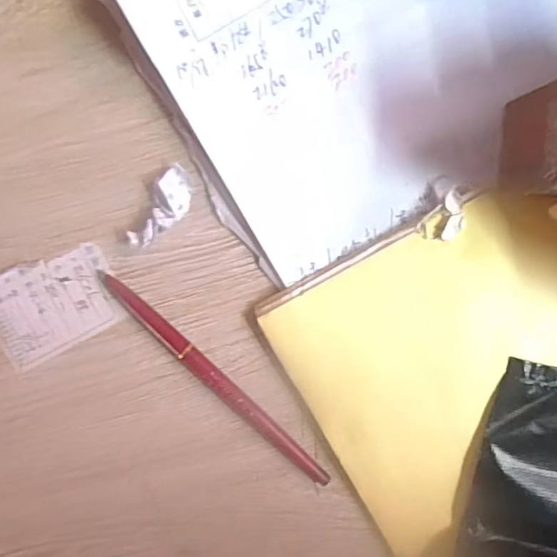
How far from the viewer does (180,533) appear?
10.50 inches

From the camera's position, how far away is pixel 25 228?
0.260 metres

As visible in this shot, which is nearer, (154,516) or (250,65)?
(250,65)

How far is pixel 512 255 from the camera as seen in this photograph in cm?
22.9

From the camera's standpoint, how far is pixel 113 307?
257mm

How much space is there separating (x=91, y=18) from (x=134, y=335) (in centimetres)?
14.8

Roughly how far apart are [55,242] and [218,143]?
3.72 inches

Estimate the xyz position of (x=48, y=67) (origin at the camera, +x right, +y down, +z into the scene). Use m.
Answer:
(-0.108, -0.098, 0.248)

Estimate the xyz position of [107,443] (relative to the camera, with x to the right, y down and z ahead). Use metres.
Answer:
(-0.086, 0.083, 0.265)

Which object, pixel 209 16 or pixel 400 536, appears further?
pixel 400 536

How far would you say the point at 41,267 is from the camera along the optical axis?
0.257 meters

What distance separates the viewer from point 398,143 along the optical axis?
9.16 inches

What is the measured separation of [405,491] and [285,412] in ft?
0.218

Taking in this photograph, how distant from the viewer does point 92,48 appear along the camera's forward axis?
24.4cm

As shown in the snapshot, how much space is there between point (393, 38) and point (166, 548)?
267mm

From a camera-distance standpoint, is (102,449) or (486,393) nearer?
(486,393)

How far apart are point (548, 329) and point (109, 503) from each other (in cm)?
22.6

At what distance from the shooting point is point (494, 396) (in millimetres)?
238

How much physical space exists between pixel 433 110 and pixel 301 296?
9.8 centimetres

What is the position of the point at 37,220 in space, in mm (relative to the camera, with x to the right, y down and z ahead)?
(-117, -28, 257)

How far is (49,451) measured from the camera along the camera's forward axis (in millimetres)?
269
